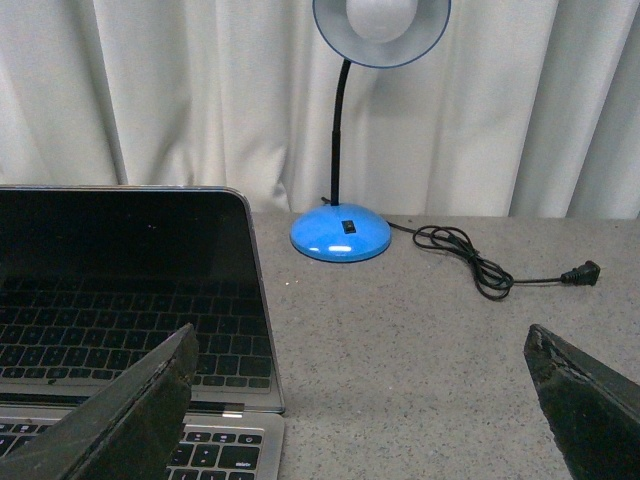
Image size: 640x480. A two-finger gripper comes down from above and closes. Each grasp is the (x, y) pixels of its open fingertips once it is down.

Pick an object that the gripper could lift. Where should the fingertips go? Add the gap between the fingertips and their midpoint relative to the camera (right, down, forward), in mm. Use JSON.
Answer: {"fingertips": [[458, 271], [487, 258]], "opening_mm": 58, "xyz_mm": [199, 26, 517]}

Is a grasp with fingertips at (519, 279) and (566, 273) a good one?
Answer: No

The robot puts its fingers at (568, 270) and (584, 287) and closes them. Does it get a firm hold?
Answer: Yes

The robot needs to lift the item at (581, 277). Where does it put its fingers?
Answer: [[545, 279], [606, 278]]

